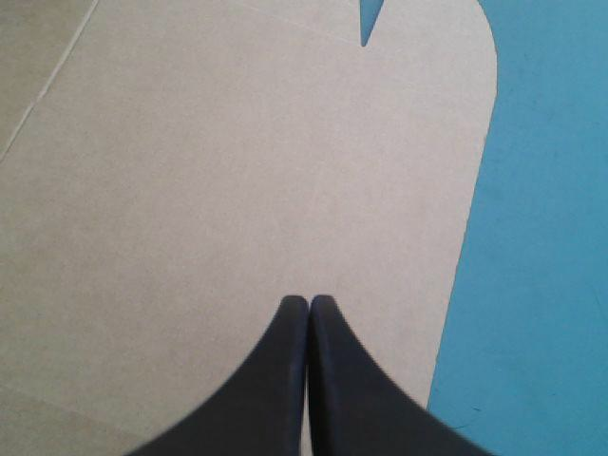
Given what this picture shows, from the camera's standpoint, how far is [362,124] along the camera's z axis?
1.028 feet

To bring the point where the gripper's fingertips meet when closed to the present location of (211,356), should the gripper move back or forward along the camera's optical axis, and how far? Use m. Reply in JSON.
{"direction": "forward", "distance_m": 0.137}

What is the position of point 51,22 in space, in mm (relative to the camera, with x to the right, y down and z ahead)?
(-167, -122, 315)

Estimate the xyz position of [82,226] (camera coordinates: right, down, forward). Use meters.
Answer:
(-0.128, 0.012, 0.275)

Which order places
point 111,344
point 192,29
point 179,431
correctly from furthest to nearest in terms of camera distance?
point 192,29 > point 111,344 > point 179,431

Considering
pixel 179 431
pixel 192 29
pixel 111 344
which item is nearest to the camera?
pixel 179 431

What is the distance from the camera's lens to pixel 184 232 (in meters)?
0.279

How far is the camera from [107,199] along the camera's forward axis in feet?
0.922

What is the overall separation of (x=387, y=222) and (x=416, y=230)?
0.75 inches

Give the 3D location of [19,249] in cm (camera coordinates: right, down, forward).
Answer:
(-16.0, 2.5, 26.8)

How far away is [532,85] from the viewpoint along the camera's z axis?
13.33 inches

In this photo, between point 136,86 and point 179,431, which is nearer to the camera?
point 179,431

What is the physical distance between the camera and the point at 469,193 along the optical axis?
0.306m

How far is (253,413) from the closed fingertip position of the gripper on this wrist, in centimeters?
5.4

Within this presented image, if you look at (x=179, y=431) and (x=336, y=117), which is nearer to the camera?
(x=179, y=431)

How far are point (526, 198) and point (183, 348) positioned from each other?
0.767 feet

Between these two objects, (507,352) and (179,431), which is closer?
(179,431)

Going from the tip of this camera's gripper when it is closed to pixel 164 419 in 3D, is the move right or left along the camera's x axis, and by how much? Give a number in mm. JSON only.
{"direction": "left", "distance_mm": 73}

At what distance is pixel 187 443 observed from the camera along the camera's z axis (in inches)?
2.38

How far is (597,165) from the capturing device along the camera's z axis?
0.324 m

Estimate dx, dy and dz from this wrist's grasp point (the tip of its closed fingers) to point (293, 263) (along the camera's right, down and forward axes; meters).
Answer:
(-0.007, 0.002, 0.157)

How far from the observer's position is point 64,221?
0.275m

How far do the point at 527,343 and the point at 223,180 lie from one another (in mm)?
207

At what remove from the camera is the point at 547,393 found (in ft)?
0.895

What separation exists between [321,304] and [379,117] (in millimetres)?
226

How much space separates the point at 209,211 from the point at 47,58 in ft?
0.485

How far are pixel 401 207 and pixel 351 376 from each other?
22.5 centimetres
